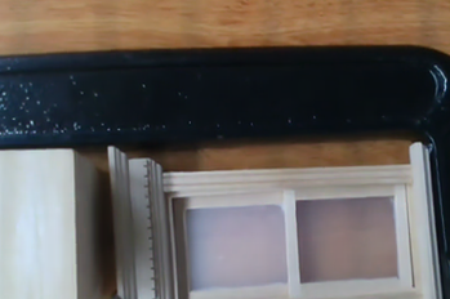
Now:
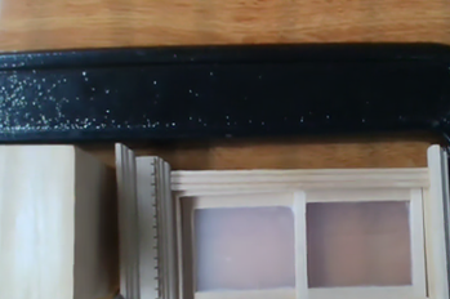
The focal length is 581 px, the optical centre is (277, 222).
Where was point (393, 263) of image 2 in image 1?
[381, 256]
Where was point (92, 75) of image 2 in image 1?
[79, 79]
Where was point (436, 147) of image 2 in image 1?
[418, 145]
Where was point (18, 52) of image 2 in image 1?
[3, 56]
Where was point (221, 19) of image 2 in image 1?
[206, 23]
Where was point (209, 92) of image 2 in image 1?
[198, 94]
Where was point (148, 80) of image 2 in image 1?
[137, 83]
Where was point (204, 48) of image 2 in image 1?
[192, 51]
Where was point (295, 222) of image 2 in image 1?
[286, 220]
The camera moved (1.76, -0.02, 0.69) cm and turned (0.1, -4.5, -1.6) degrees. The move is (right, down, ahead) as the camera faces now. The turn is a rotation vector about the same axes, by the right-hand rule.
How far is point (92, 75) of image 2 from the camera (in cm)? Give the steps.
Match in image 1: (79, 79)
Lens distortion: small
Without the rotation = (79, 79) rotated by (-0.1, 4.5, 1.6) degrees = (133, 79)
Disparity in x = 133 - 92 = 41 px
Pixels from centre = 133 - 277 = -144 px
Depth = (focal length * move right - pixels from centre * move ahead) / disparity = (581 * 1.76 - (-144) * 0.69) / 41 = (1022.56 - (-99.36)) / 41 = 1121.92 / 41 = 27.4 cm
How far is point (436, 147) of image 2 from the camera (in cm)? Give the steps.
Match in image 1: (418, 145)
Lens distortion: small
Without the rotation = (418, 145) rotated by (-0.1, 4.5, 1.6) degrees = (469, 149)
Disparity in x = 469 - 436 = 33 px
Pixels from centre = 469 - 277 = 192 px
Depth = (focal length * move right - pixels from centre * move ahead) / disparity = (581 * 1.76 - 192 * 0.69) / 33 = (1022.56 - 132.48) / 33 = 890.08 / 33 = 27.0 cm
